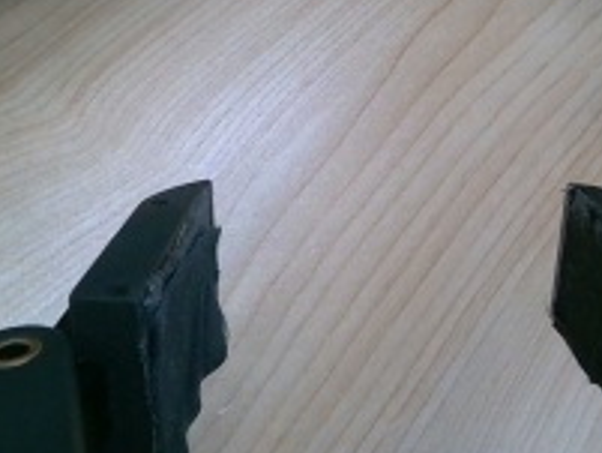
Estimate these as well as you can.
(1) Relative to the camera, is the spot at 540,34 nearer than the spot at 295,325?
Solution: no
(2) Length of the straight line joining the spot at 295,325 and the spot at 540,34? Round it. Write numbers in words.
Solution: fifteen centimetres
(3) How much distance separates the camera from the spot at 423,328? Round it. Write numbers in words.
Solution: eighteen centimetres
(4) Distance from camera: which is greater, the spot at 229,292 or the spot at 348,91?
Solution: the spot at 348,91
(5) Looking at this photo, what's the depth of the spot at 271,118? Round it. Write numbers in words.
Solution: nineteen centimetres
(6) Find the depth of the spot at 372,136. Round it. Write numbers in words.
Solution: twenty centimetres
